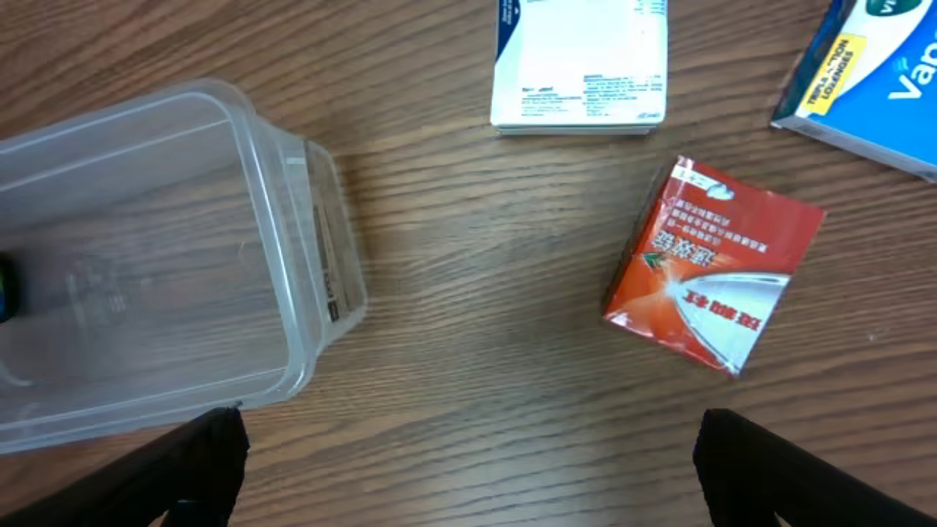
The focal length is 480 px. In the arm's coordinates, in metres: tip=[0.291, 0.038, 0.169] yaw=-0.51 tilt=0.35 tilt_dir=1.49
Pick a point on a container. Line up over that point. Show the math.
Container: pixel (177, 240)
Where the gripper would land: (512, 289)
Offset right in the image ≈ -0.218 m
Offset up in the image ≈ 0.023 m
Image right, in the arm's axes = (cos(yaw), sin(yaw)) = (cos(-0.51), sin(-0.51)) = (0.873, -0.488)
Image up, in the arm's axes = (-sin(yaw), cos(yaw)) = (0.488, 0.873)
Move = offset right × image right + offset up × image up = -0.218 × (0.873, -0.488) + 0.023 × (0.488, 0.873) = (-0.179, 0.126) m
New position = tip + move = (0.291, 0.038) + (-0.179, 0.126) = (0.112, 0.164) m
Length of the move = √((-0.179)² + 0.126²) = 0.219 m
Already lined up (within 0.02 m)? 0.219 ≥ 0.02, so no
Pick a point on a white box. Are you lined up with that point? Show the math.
White box: pixel (580, 66)
Where the gripper would land: (512, 289)
Offset right in the image ≈ 0.031 m
Offset up in the image ≈ 0.110 m
Image right, in the arm's axes = (cos(yaw), sin(yaw)) = (cos(-0.51), sin(-0.51)) = (0.873, -0.488)
Image up, in the arm's axes = (-sin(yaw), cos(yaw)) = (0.488, 0.873)
Move = offset right × image right + offset up × image up = 0.031 × (0.873, -0.488) + 0.110 × (0.488, 0.873) = (0.081, 0.081) m
New position = tip + move = (0.291, 0.038) + (0.081, 0.081) = (0.372, 0.119) m
Length of the move = √(0.081² + 0.081²) = 0.115 m
Lined up (within 0.02 m)? 0.115 ≥ 0.02, so no
